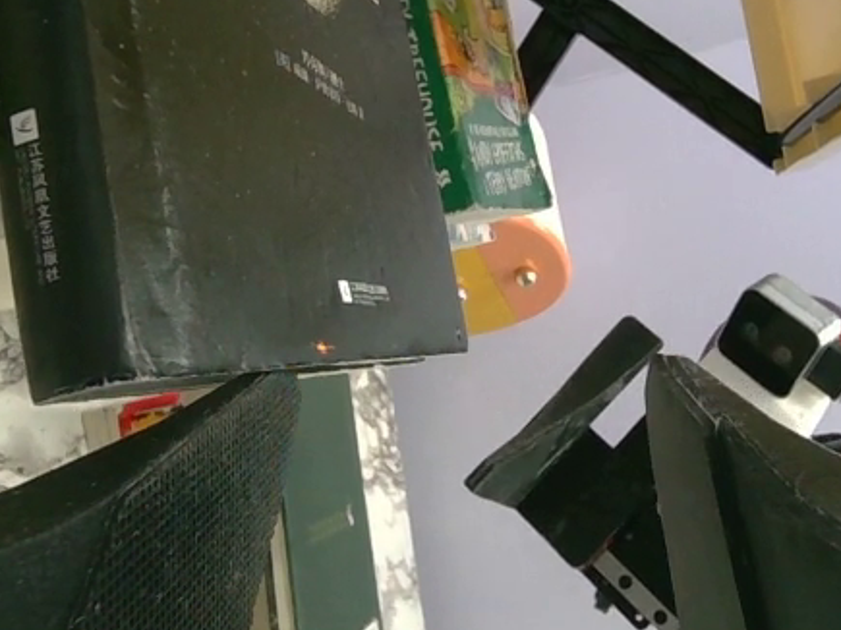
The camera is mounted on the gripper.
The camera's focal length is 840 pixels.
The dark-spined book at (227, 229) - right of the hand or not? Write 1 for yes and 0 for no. 0
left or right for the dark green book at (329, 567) I'm going with left.
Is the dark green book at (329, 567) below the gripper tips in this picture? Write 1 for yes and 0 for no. 1.
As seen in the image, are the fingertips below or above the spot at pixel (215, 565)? In the image, the fingertips are above the spot at pixel (215, 565).
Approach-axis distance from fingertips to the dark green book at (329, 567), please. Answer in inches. 4.2in along the approach axis.
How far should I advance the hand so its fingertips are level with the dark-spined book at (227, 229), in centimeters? 0.6cm along the approach axis.
